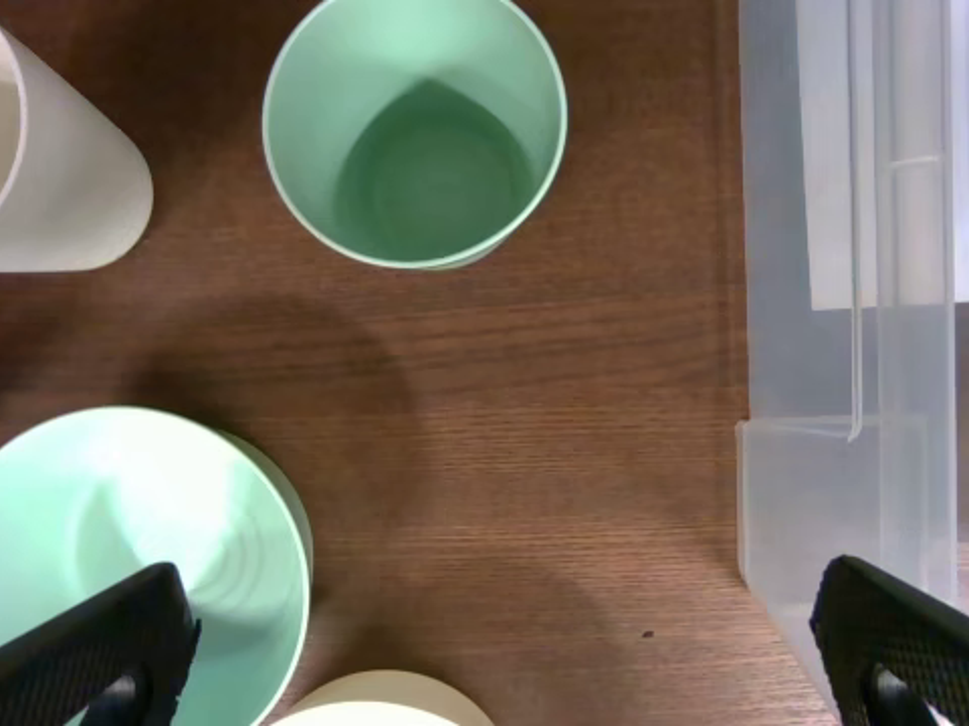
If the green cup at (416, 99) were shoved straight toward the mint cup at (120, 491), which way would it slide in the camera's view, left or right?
left
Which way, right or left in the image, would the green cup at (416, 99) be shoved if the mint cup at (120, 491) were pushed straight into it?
right
